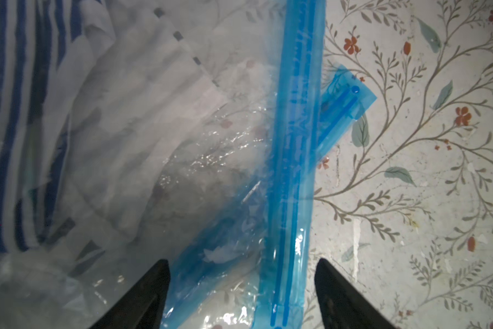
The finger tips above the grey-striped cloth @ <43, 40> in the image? no
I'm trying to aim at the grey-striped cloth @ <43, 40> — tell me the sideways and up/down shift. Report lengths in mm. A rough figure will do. left by 111, up by 99
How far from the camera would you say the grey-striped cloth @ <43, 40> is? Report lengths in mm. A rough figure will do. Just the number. 103
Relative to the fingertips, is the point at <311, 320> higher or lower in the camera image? lower
